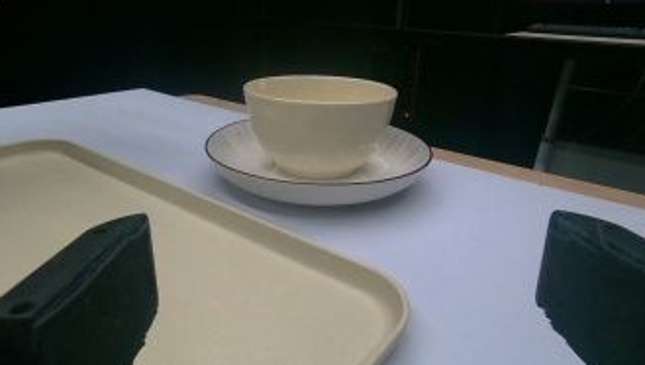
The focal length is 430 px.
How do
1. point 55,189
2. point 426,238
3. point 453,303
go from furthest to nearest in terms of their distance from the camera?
point 55,189 → point 426,238 → point 453,303

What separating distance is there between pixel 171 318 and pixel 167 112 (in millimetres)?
407

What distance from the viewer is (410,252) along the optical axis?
26.1 centimetres

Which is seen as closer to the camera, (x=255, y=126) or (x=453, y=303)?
(x=453, y=303)

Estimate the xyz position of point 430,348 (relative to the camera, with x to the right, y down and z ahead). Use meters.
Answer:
(0.048, 0.074, 0.187)

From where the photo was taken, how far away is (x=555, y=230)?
0.086 meters

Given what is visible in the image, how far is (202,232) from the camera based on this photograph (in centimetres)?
26.3

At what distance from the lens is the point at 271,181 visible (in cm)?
27.7

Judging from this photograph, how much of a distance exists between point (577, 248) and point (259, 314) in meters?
0.147

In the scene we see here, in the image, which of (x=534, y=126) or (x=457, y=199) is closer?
(x=457, y=199)

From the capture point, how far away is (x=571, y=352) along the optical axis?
188 millimetres

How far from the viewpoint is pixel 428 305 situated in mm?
215

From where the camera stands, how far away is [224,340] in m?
0.180

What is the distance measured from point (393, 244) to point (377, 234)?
1.5 centimetres

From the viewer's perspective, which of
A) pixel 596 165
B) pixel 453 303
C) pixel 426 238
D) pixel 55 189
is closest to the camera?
pixel 453 303

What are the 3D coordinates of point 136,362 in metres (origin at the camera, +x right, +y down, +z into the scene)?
(-0.075, 0.073, 0.166)

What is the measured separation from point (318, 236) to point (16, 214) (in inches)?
7.94

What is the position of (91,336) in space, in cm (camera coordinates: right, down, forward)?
(-3.6, 2.4, 6.4)

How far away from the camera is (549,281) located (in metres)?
0.089

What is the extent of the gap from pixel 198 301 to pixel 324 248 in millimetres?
70

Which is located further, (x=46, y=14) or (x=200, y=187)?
(x=46, y=14)

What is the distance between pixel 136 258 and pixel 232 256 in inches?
6.50

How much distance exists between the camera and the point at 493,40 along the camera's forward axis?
3.445 ft
